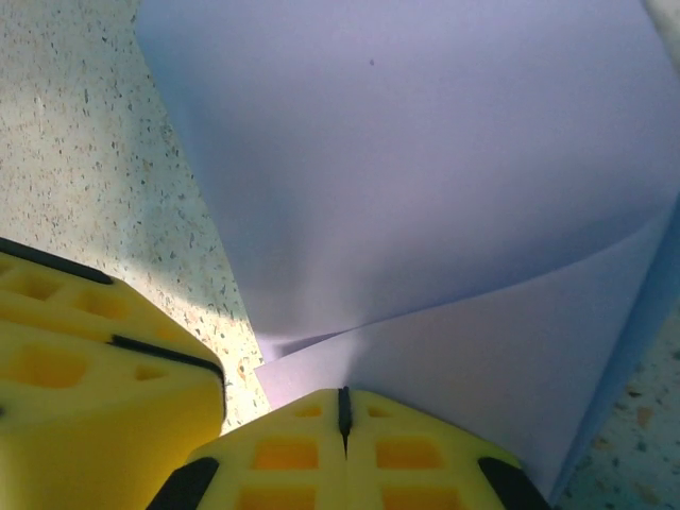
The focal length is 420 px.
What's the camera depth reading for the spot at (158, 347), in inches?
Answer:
3.1in
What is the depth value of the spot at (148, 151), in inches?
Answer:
5.5in
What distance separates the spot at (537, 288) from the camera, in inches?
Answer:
2.7in
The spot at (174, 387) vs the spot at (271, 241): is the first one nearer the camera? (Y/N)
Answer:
Y
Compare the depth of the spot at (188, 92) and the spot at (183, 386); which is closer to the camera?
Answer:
The spot at (183, 386)
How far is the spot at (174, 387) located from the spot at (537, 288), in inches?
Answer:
2.4in
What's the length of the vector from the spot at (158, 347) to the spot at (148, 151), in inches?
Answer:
3.4in
